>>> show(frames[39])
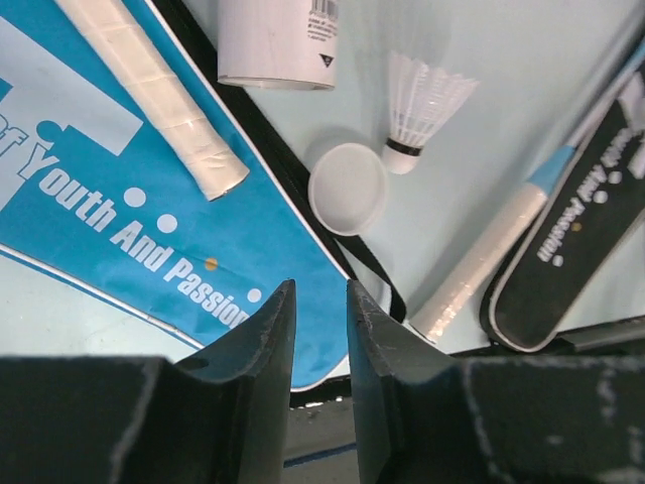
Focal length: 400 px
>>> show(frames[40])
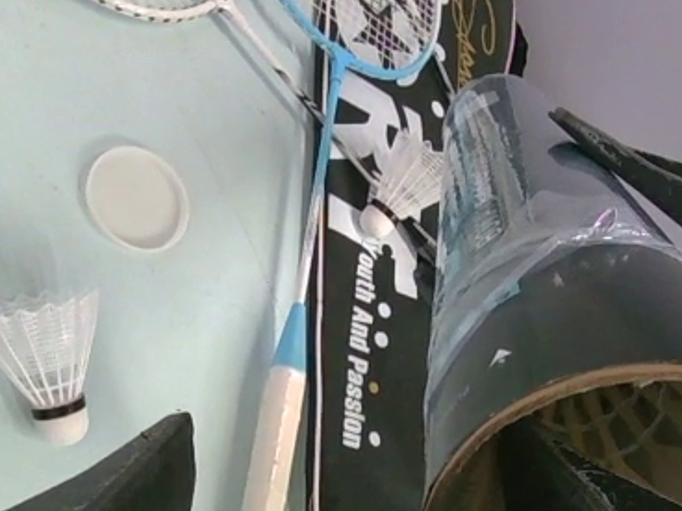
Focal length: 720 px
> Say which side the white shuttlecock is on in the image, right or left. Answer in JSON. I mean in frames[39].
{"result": "right"}
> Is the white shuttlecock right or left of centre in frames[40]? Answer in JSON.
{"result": "left"}
